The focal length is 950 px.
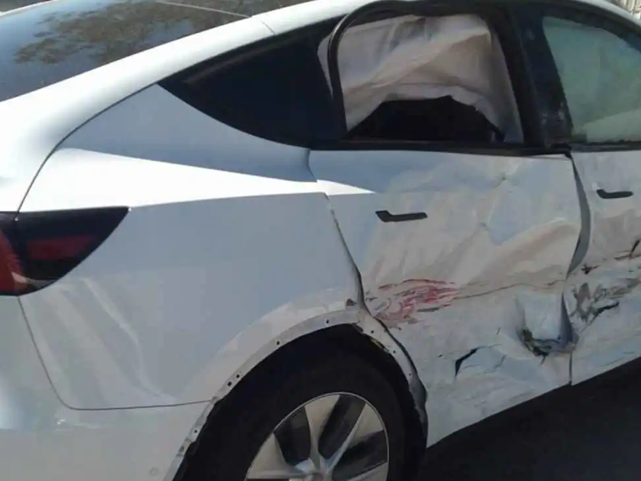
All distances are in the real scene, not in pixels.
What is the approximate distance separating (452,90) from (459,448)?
4.21ft

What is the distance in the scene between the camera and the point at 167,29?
2793 mm

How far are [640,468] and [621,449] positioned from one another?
157mm

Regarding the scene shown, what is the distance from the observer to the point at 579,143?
3436 mm

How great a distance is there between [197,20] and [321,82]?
430mm

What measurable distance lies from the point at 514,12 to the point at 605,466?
1761 millimetres

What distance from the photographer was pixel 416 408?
9.54 ft

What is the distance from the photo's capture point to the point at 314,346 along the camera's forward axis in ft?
8.40

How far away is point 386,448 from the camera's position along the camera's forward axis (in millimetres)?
2811

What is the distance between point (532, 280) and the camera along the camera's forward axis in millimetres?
3250

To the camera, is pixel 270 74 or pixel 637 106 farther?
pixel 637 106

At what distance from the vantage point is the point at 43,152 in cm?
221

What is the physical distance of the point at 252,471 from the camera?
2459 mm

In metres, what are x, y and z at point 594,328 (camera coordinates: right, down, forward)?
(1.03, 0.34, 3.58)

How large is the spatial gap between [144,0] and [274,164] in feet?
3.41

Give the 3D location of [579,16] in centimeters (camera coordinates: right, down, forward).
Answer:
(97, -83, 362)

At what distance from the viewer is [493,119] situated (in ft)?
10.8

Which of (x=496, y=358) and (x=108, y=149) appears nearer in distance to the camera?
(x=108, y=149)

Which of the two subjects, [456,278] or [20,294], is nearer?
[20,294]

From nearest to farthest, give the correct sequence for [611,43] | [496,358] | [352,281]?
[352,281], [496,358], [611,43]

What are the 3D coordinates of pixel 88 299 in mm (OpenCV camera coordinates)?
(-526, 134, 2129)

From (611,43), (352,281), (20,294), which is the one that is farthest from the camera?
(611,43)

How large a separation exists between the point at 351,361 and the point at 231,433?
1.44ft
